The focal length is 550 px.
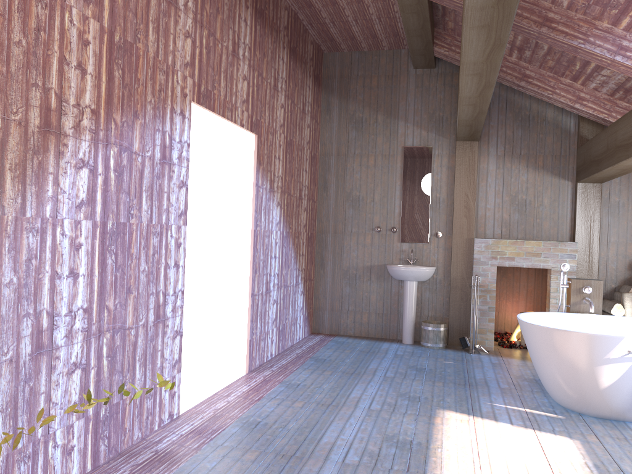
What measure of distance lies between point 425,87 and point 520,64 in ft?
4.07

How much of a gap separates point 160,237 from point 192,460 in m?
1.32

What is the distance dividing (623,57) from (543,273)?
153 inches

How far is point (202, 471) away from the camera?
2.86m

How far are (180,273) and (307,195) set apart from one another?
3.13 meters

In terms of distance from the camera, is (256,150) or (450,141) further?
(450,141)

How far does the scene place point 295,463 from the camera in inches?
119

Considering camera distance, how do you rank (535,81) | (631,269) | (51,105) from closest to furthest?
1. (51,105)
2. (535,81)
3. (631,269)

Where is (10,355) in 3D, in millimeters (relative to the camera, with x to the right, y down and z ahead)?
(-1284, 496, 2297)

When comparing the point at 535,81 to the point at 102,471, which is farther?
the point at 535,81

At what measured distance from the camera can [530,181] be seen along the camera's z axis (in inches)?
255

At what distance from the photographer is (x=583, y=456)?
3279mm

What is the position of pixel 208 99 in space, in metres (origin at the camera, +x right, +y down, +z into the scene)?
(-0.78, -1.00, 3.98)

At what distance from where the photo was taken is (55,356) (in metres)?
2.56

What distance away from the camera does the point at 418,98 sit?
6.80 meters

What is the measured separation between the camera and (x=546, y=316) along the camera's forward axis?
4.88 metres

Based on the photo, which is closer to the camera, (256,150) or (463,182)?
(256,150)

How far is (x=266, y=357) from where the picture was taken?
5410 millimetres

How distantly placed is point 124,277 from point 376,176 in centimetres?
439

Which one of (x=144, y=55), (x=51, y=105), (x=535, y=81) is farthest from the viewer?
(x=535, y=81)

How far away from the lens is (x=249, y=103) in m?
4.74

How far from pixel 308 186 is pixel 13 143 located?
4560 mm

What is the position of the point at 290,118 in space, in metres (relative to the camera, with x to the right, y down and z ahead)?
(-0.27, -1.27, 5.86)
